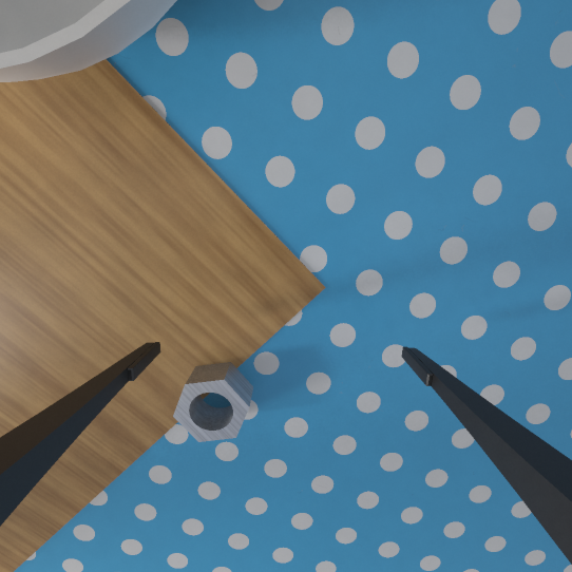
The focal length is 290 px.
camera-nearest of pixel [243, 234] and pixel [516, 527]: pixel [243, 234]
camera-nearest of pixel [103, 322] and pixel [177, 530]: pixel [103, 322]
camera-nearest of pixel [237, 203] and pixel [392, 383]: pixel [237, 203]
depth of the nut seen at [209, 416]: 6.0 inches
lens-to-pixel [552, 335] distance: 5.9 inches
